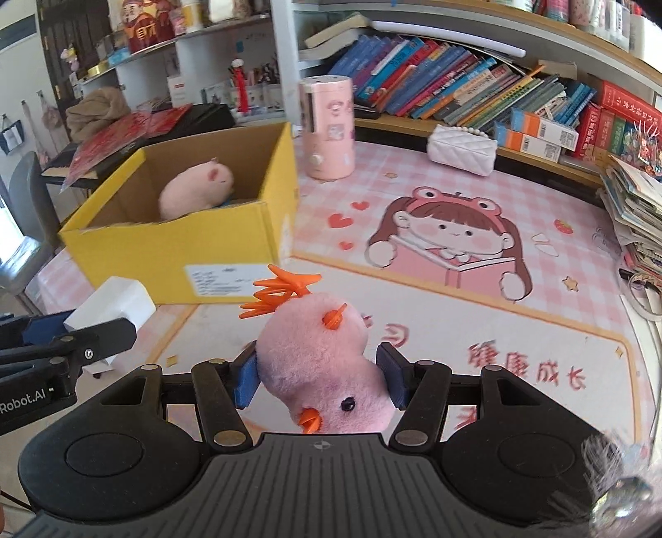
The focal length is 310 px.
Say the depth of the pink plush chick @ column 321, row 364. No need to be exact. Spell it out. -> eleven centimetres
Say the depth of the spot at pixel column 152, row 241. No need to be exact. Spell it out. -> twenty-five centimetres
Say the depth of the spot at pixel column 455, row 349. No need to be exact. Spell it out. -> twenty-six centimetres
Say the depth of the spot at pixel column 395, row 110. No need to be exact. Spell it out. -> sixty centimetres
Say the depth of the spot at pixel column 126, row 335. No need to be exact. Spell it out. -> fifteen centimetres
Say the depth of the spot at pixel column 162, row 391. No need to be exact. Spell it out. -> eight centimetres
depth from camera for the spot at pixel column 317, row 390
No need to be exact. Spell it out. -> ten centimetres
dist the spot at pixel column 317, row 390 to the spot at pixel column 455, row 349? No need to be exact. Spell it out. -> twenty centimetres
